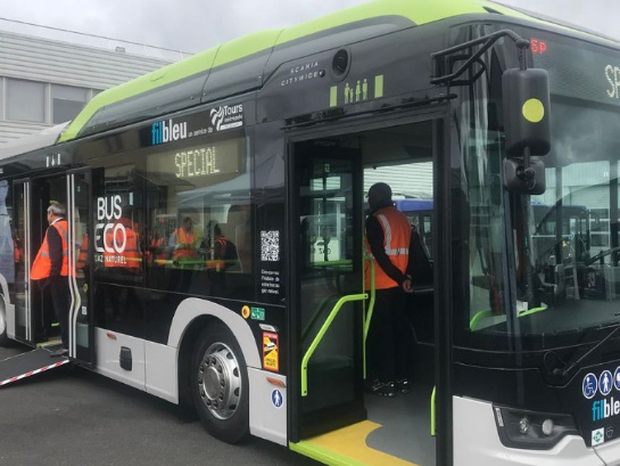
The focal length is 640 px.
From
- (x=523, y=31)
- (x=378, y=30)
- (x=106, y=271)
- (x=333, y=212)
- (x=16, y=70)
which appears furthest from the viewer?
(x=16, y=70)

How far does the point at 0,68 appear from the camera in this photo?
870 inches

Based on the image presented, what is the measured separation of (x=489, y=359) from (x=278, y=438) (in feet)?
5.96

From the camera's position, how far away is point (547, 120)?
2.89 metres

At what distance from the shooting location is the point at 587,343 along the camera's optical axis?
3.25 meters

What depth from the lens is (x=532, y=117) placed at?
2.88 meters

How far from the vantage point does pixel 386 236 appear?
17.3 feet

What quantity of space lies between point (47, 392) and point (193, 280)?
278 centimetres

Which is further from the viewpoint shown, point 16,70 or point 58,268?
point 16,70

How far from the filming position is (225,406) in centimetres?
493

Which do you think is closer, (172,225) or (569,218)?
(569,218)

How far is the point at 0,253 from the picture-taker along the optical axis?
8917mm

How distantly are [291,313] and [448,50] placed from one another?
198cm

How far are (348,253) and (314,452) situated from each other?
1442 millimetres

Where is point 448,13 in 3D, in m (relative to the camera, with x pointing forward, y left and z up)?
(3.44, -0.75, 1.18)

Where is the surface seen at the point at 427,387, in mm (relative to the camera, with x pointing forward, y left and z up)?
(5677, -1041, -1374)

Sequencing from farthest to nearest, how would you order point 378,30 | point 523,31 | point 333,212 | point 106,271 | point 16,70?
1. point 16,70
2. point 106,271
3. point 333,212
4. point 378,30
5. point 523,31

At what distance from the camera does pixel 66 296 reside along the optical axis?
7.13 meters

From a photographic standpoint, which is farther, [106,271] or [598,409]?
[106,271]

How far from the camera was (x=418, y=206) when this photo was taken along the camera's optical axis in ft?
27.0

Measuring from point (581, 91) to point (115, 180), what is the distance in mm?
4314

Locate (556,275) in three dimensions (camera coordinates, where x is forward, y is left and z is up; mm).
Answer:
(3287, -1271, -217)

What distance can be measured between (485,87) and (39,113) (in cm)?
2301
